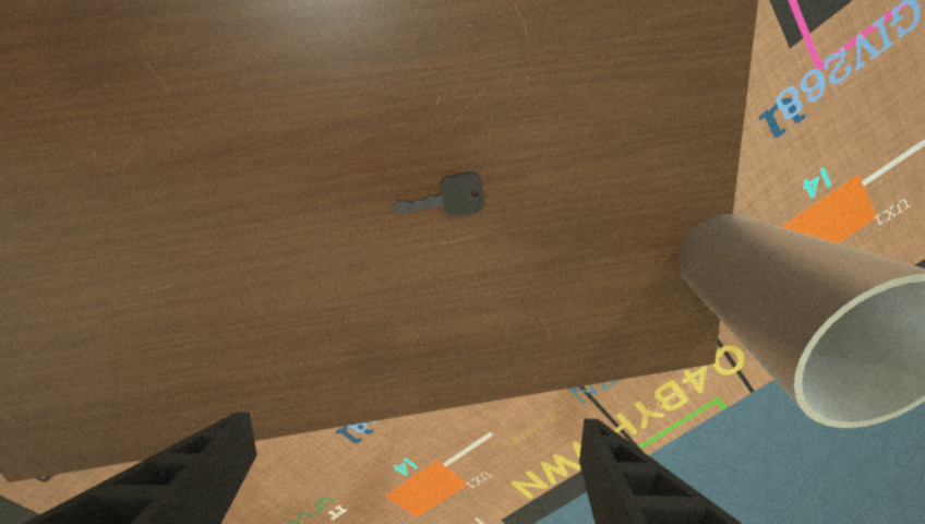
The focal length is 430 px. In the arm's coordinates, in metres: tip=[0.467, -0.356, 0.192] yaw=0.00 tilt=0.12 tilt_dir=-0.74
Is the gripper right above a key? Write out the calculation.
Key: at (449, 197)
Going straight down, the gripper lands at: (421, 266)
Offset right in the image ~ 0.016 m
Offset up in the image ~ 0.041 m
Image right, in the arm's axes = (cos(yaw), sin(yaw)) = (cos(0.00), sin(0.00)) = (1.000, 0.000)
Image up, in the arm's axes = (-sin(yaw), cos(yaw)) = (0.000, 1.000)
Move = offset right * image right + offset up * image up = 0.016 * (1.000, 0.000) + 0.041 * (0.000, 1.000) = (0.016, 0.041) m
Goal = tip + move = (0.467, -0.356) + (0.016, 0.041) = (0.483, -0.315) m
Distance to move = sqrt(0.016**2 + 0.041**2) = 0.044 m
Lined up (within 0.02 m)? 0.044 >= 0.02, so no
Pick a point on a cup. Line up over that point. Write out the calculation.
Cup: at (801, 301)
Going straight down, the gripper lands at: (421, 266)
Offset right in the image ~ 0.145 m
Offset up in the image ~ 0.021 m (measured in the arm's xy plane; from this camera angle, the point appears below the landing spot)
Image right, in the arm's axes = (cos(yaw), sin(yaw)) = (cos(0.00), sin(0.00)) = (1.000, 0.000)
Image up, in the arm's axes = (-sin(yaw), cos(yaw)) = (0.000, 1.000)
Move = offset right * image right + offset up * image up = 0.145 * (1.000, 0.000) + 0.021 * (0.000, 1.000) = (0.145, 0.021) m
Goal = tip + move = (0.467, -0.356) + (0.145, 0.021) = (0.612, -0.335) m
Distance to move = sqrt(0.145**2 + 0.021**2) = 0.147 m
Already lined up (within 0.02 m)? 0.147 >= 0.02, so no
